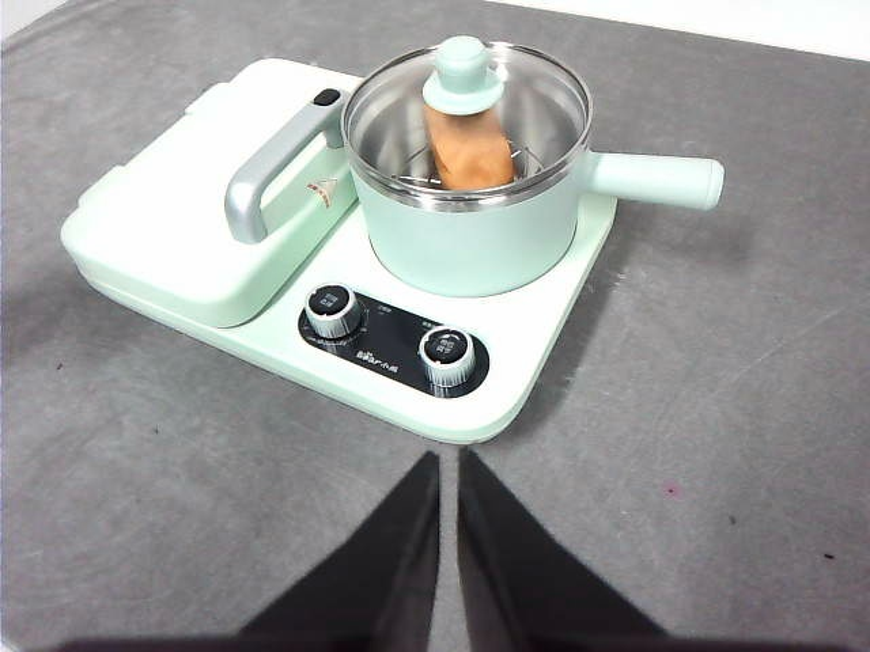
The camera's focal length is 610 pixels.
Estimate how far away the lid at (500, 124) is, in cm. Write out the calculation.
Physical size ≈ 15.3 cm
Endpoints: (343, 124), (587, 124)
Size in the image = 587 - 343 = 244 px
Depth = focal length * physical size / size in the image = 610 * 15.3 / 244 = 38.2 cm
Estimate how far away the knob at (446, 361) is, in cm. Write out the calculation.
Physical size ≈ 3.7 cm
Endpoints: (446, 326), (446, 386)
Size in the image = 386 - 326 = 60 px
Depth = focal length * physical size / size in the image = 610 * 3.7 / 60 = 37.6 cm
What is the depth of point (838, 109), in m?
0.589
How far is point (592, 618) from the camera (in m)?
0.069
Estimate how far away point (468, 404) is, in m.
0.365
